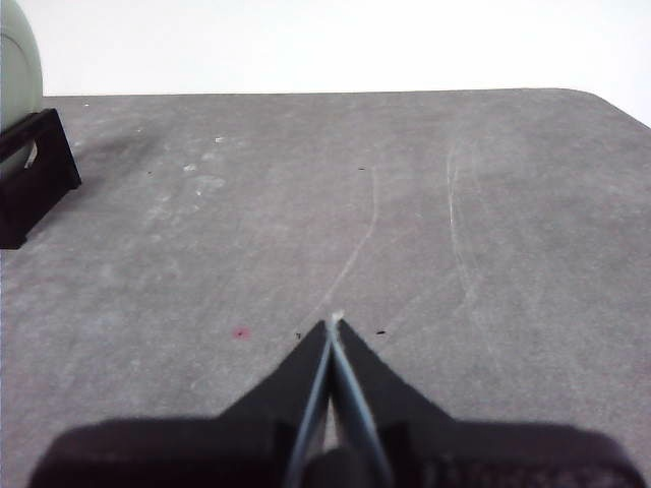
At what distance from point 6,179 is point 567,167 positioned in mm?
519

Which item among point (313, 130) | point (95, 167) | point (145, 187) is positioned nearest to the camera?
point (145, 187)

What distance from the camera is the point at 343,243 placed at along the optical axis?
372mm

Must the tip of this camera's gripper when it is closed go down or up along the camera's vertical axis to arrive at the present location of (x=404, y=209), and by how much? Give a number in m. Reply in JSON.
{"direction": "up", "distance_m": 0.056}

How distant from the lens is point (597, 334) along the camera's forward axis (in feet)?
0.939

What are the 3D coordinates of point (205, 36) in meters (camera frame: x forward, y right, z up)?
(0.673, -0.186, 0.302)

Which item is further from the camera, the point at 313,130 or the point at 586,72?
the point at 586,72

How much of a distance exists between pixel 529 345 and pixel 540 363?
14mm

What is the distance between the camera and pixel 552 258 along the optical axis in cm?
35.2

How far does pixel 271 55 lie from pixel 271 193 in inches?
13.39

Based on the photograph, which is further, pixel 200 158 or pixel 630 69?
pixel 630 69

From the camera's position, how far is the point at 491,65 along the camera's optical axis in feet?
2.291

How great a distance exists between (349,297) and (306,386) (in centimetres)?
22.9

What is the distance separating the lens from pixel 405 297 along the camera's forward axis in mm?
317

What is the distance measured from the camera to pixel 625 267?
0.341 m

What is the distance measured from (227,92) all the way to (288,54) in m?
0.112

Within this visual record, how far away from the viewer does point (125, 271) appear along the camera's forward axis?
1.126ft

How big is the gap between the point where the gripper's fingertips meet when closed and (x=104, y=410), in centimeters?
17.6

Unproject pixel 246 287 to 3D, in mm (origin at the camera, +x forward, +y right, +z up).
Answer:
(328, -62, -32)

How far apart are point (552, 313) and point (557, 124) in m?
0.376

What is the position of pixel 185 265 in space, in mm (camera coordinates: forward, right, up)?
(349, -112, -18)

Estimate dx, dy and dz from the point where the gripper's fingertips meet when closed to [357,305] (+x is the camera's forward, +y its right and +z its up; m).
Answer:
(0.177, 0.016, -0.017)

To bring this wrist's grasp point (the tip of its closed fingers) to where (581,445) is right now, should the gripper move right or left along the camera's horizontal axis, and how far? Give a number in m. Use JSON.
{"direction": "right", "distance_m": 0.029}

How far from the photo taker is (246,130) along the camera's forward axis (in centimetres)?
58.2

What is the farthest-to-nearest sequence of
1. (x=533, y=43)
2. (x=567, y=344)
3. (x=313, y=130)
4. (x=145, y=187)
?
1. (x=533, y=43)
2. (x=313, y=130)
3. (x=145, y=187)
4. (x=567, y=344)

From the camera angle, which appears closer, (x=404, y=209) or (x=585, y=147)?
(x=404, y=209)

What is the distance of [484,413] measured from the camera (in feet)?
0.792
